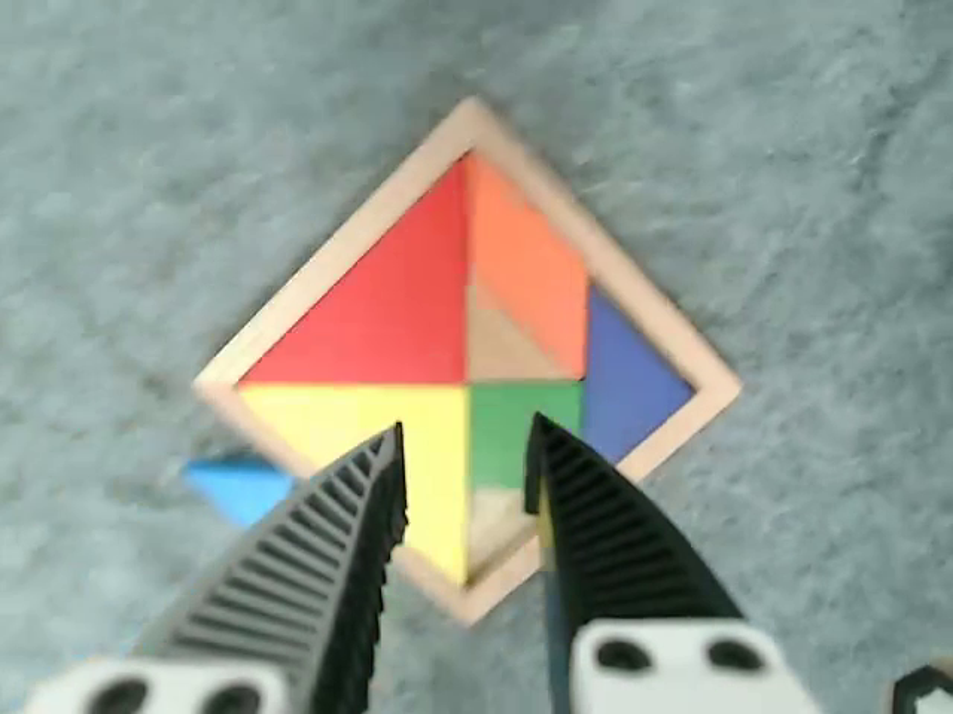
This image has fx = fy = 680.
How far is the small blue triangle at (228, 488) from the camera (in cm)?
20.1
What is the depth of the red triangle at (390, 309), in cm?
19.8
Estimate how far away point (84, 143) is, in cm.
18.8
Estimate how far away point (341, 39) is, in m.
0.180
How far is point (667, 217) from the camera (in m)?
0.195
